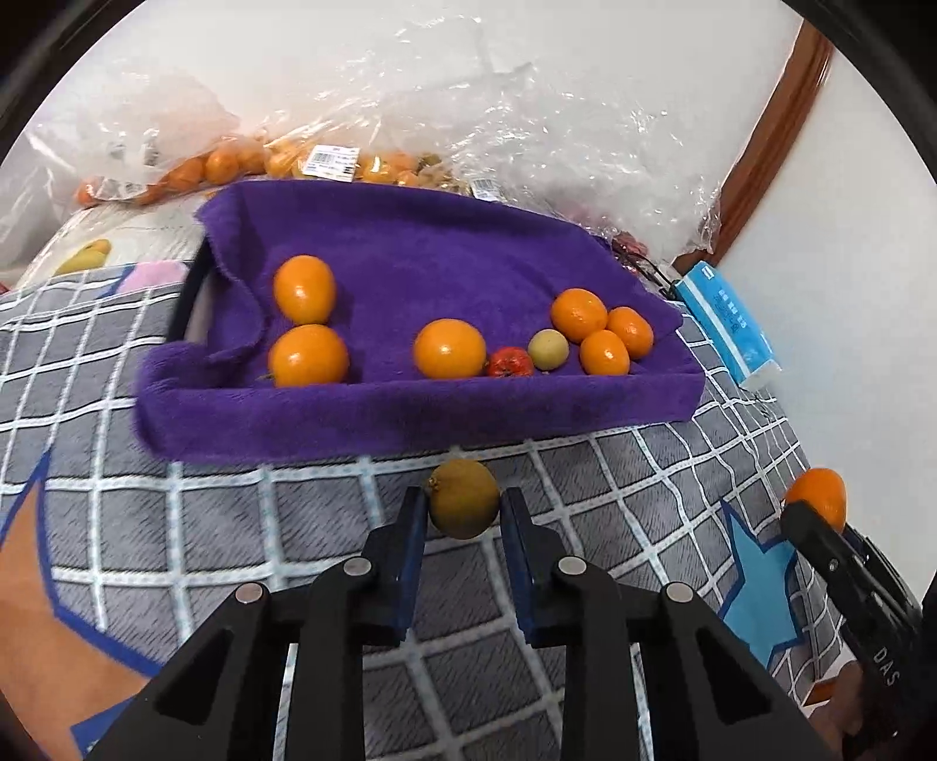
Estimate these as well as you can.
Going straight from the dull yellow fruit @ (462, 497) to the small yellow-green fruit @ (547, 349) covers 11.7 cm.
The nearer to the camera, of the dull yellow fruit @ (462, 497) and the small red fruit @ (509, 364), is the dull yellow fruit.
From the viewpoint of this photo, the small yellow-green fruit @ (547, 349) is 19.9 cm away.
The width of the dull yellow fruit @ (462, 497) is 2.3 cm.
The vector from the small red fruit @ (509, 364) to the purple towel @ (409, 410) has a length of 6.5 cm.
